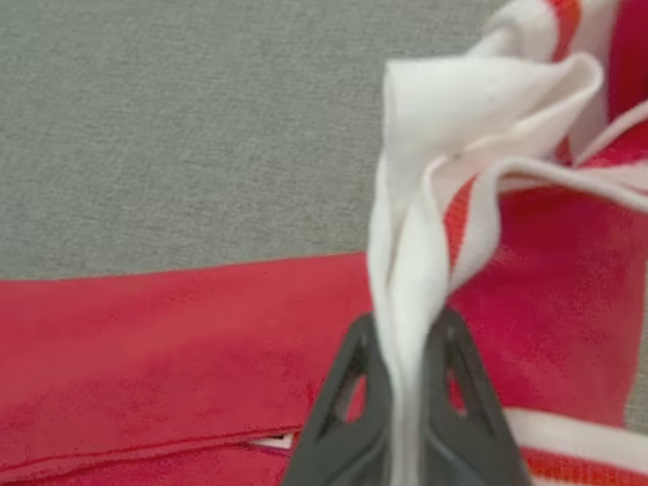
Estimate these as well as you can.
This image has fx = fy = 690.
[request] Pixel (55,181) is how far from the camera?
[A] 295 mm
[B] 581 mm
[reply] A
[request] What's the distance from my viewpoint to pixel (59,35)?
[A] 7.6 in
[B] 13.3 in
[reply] B
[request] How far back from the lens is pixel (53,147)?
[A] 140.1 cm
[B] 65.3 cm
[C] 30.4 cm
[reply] C
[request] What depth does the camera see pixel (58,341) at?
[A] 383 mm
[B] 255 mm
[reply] B
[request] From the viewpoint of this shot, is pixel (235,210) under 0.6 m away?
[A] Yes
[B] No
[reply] A
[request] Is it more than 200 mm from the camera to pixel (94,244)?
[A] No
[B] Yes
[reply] B
